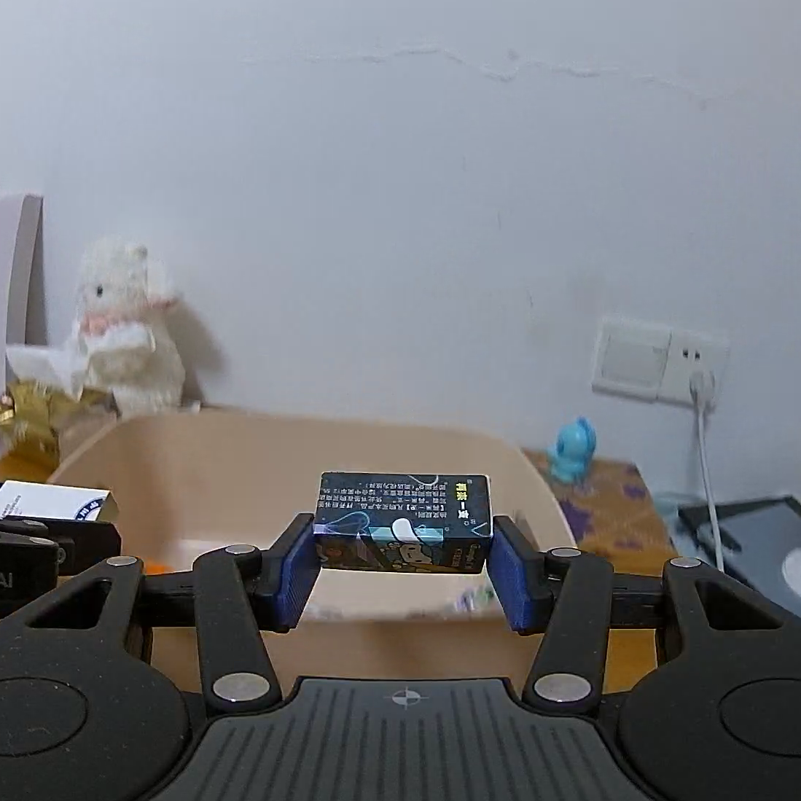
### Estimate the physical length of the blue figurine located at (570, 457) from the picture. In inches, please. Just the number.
2.9

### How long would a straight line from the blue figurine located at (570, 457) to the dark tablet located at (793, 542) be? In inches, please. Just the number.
11.9

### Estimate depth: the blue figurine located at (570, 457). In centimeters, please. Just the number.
55.6

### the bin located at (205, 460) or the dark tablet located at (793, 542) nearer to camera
bin

